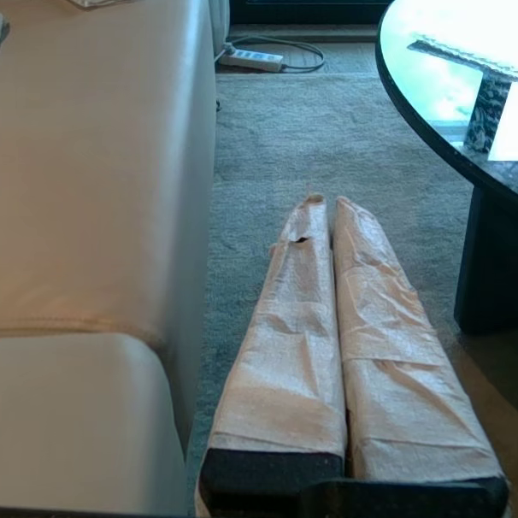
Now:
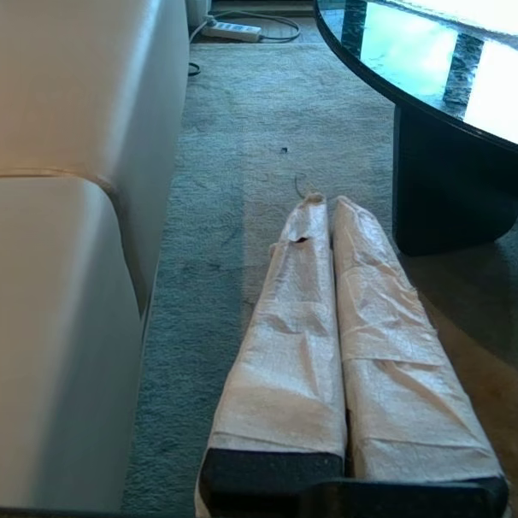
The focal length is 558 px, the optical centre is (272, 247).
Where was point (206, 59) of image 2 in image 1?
[226, 92]
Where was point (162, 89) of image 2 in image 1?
[199, 162]
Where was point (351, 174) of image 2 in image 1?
[396, 233]
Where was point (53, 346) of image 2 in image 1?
out of view
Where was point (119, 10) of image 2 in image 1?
[149, 73]
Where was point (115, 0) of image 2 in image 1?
[144, 59]
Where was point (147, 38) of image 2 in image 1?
[184, 109]
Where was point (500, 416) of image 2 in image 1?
out of view
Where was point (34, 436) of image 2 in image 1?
out of view
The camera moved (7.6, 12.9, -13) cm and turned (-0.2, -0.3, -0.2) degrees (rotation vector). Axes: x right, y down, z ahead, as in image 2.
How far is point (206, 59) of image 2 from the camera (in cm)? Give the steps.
In image 1: (226, 92)
Lens distortion: small
Without the rotation = (226, 92) rotated by (0.2, 0.3, 0.2) degrees = (229, 90)
Disparity in y = 90 - 59 = 31 px
Pixels from centre = 90 - 247 = -157 px
Depth = (focal length * move down - pixels from centre * move ahead) / disparity = (558 * 12.9 - (-157) * (-13)) / 31 = (7198.2 - 2041) / 31 = 5157.2 / 31 = 166.4 cm
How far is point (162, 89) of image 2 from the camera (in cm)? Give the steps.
In image 1: (199, 162)
Lens distortion: small
Without the rotation = (199, 162) rotated by (0.2, 0.3, 0.2) degrees = (202, 160)
Disparity in y = 160 - 89 = 71 px
Pixels from centre = 160 - 247 = -87 px
Depth = (focal length * move down - pixels from centre * move ahead) / disparity = (558 * 12.9 - (-87) * (-13)) / 71 = (7198.2 - 1131) / 71 = 6067.2 / 71 = 85.5 cm
